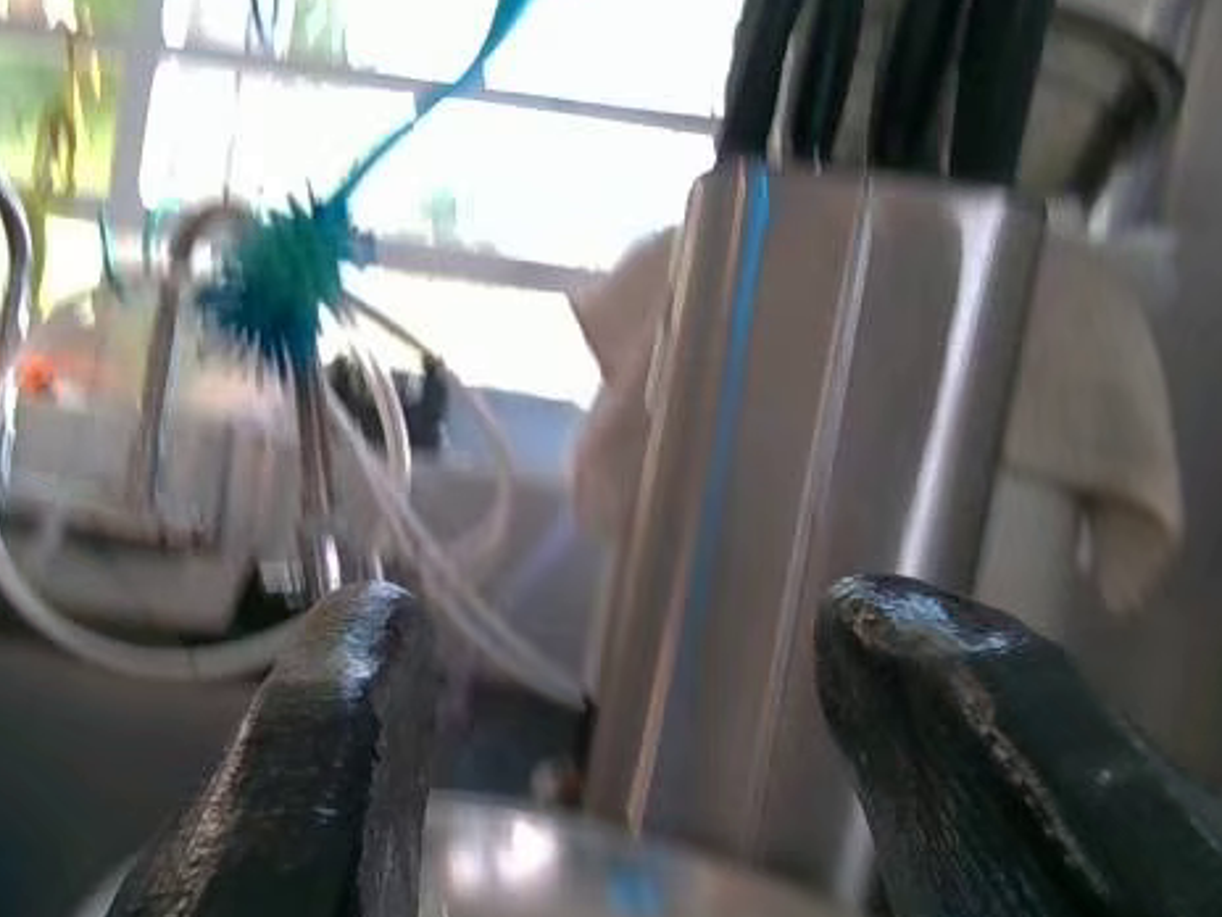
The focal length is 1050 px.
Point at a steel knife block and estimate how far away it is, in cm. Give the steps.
Pixel: (836, 359)
Endpoints: (640, 487), (978, 556)
Span in the image = √((978 - 640)² + (556 - 487)²) = 345 px
Physical span ≈ 10.6 cm
Distance = focal length · physical span / span in the image = 1050 · 10.6 / 345 = 32.3 cm
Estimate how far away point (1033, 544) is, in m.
0.474
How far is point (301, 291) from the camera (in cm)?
44.9
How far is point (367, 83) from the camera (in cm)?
65.3
